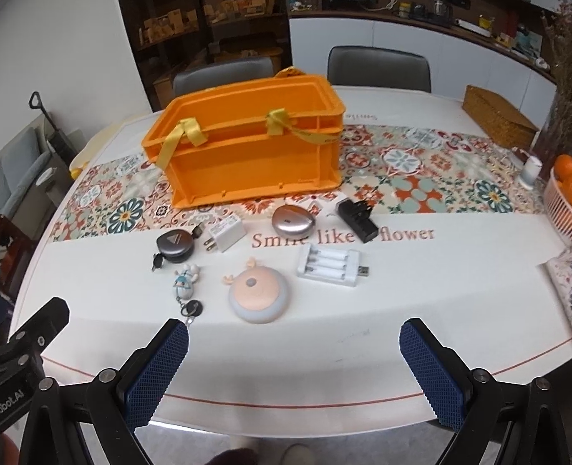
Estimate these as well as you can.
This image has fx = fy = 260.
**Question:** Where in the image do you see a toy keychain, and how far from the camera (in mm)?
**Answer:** (185, 288), 307 mm

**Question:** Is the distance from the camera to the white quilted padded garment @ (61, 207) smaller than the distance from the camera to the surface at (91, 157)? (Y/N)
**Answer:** White quilted padded garment not found

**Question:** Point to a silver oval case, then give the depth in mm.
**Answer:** (293, 220), 351 mm

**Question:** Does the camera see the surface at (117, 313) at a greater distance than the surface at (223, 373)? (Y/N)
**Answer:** Y

